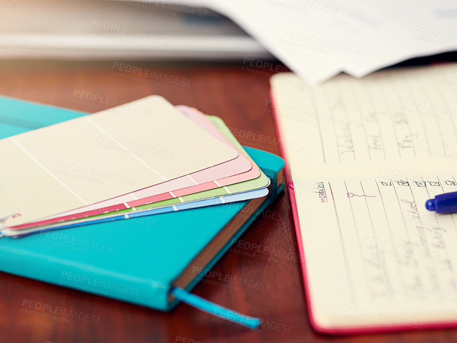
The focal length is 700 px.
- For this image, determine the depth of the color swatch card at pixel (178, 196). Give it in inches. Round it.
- 12 in
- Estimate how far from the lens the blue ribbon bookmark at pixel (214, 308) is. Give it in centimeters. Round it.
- 26 cm
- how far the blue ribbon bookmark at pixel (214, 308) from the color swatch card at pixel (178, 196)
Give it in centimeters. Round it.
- 6 cm
